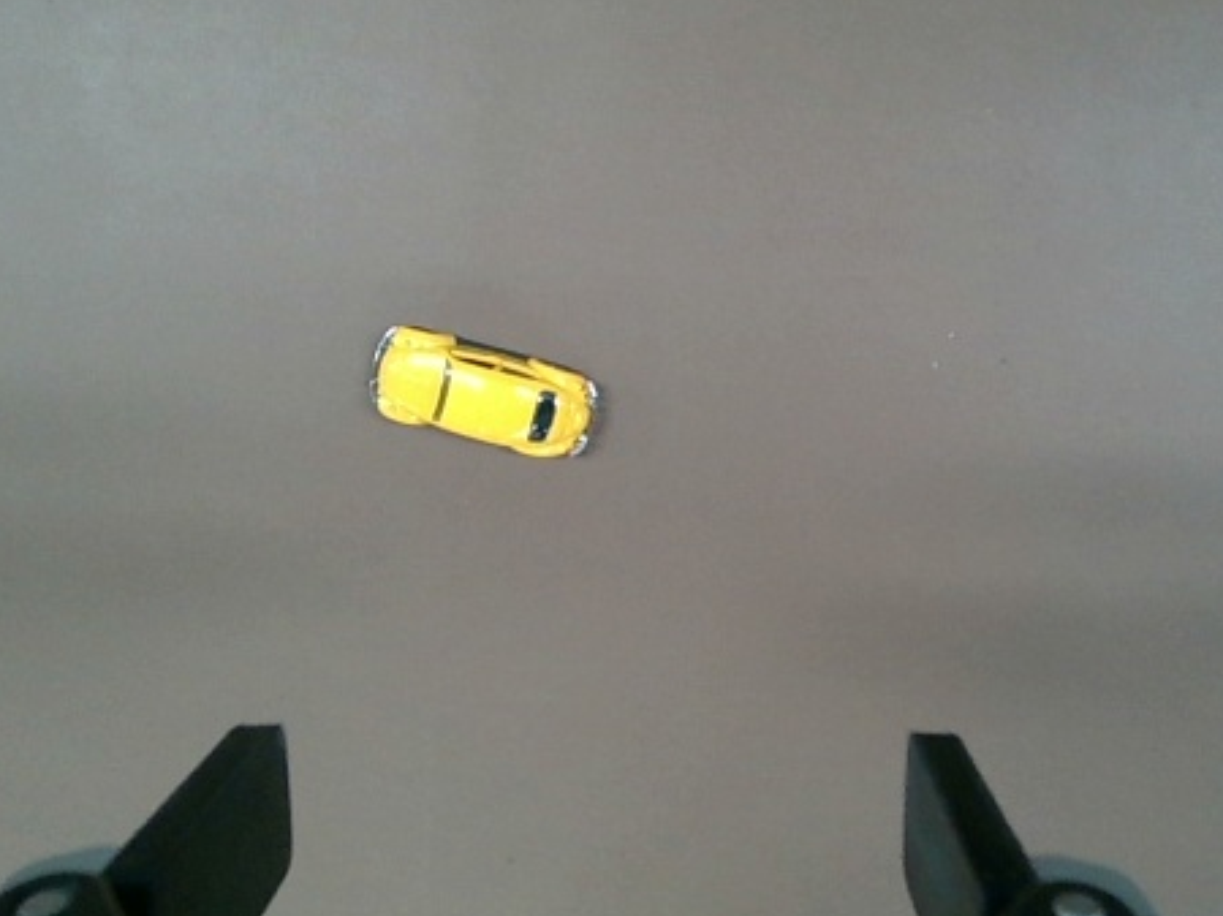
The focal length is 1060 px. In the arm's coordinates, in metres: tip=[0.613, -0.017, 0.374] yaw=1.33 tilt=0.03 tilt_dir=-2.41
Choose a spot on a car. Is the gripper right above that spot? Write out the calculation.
Car: pixel (485, 392)
Spot straight below the gripper: (666, 418)
Offset right in the picture ≈ -0.085 m
Offset up in the picture ≈ 0.018 m
Picture right, in the arm's axes = (cos(yaw), sin(yaw)) = (cos(1.33), sin(1.33)) = (0.238, 0.971)
Picture up, in the arm's axes = (-sin(yaw), cos(yaw)) = (-0.971, 0.238)
Move = offset right × picture right + offset up × picture up = -0.085 × (0.238, 0.971) + 0.018 × (-0.971, 0.238) = (-0.038, -0.078) m
Goal = tip + move = (0.613, -0.017) + (-0.038, -0.078) = (0.575, -0.095) m
Length of the move = √((-0.038)² + (-0.078)²) = 0.087 m
Lined up (within 0.02 m)? 0.087 ≥ 0.02, so no
